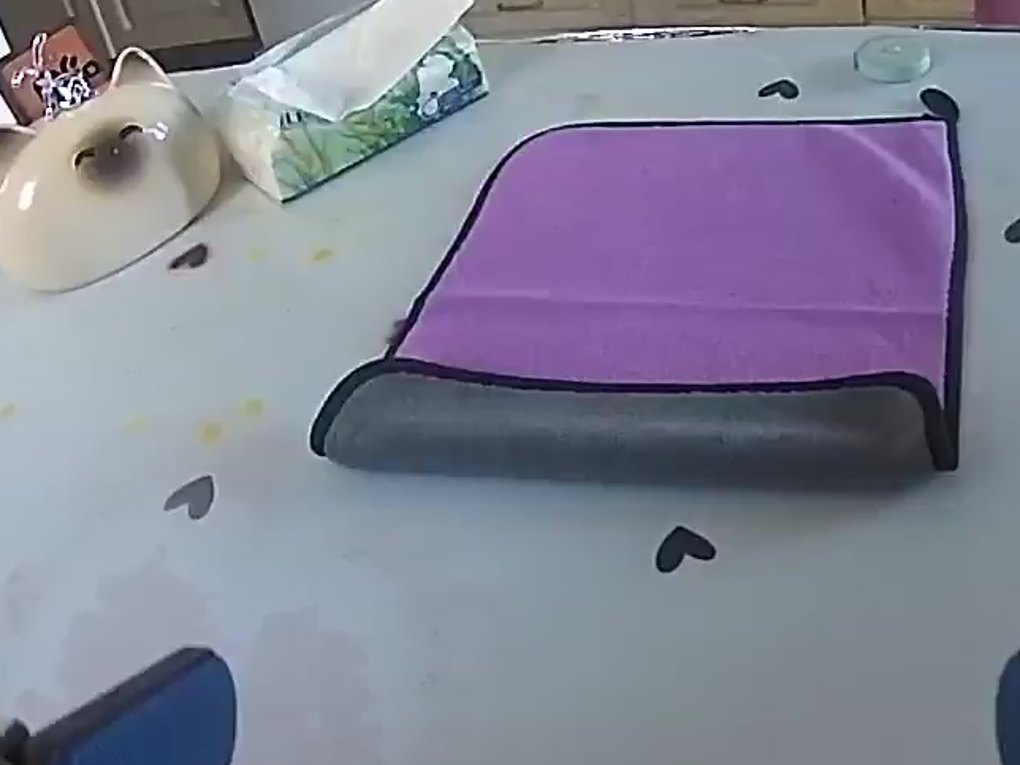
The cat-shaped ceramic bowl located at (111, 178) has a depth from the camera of 28.4 in.
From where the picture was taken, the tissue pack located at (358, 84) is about 30.6 in away.
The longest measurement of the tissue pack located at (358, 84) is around 7.1 in.
